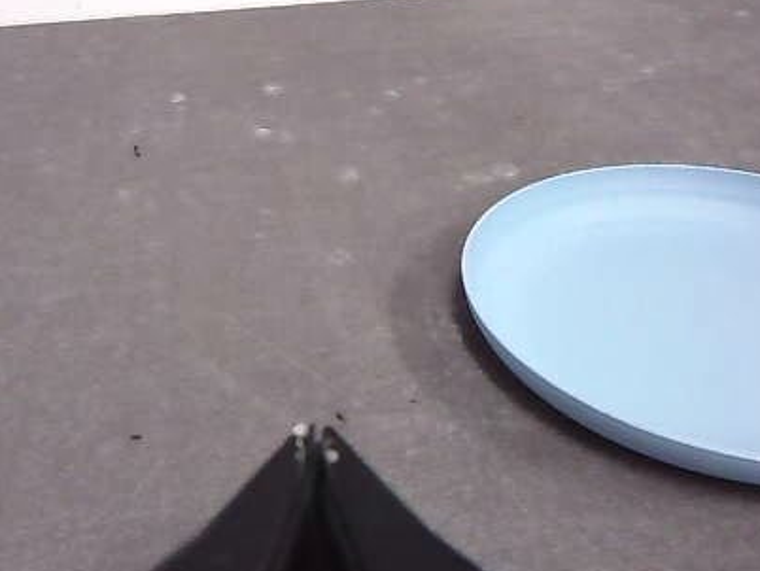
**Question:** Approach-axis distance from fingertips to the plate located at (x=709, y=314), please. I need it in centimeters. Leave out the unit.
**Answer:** 20.9

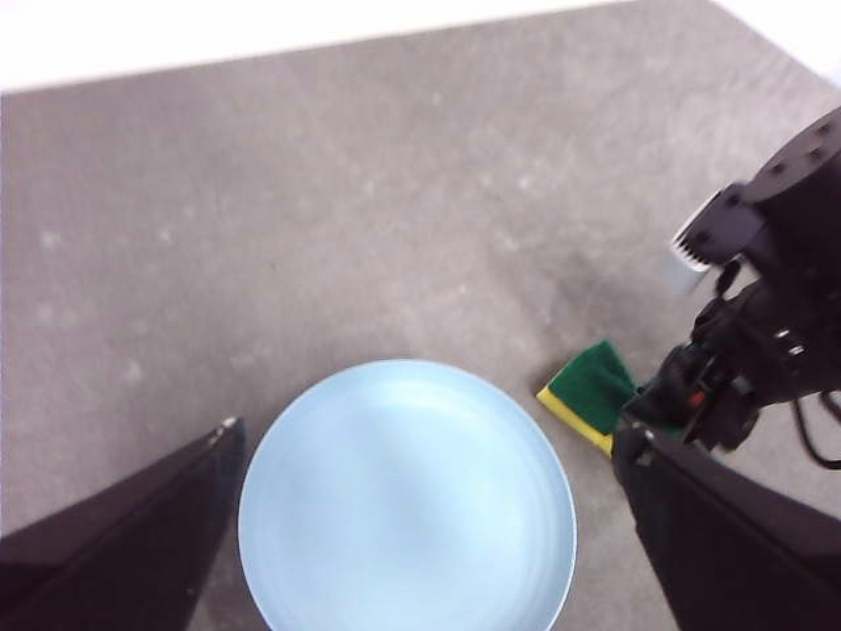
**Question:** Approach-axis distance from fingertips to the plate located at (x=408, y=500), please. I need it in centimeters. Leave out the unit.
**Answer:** 20.2

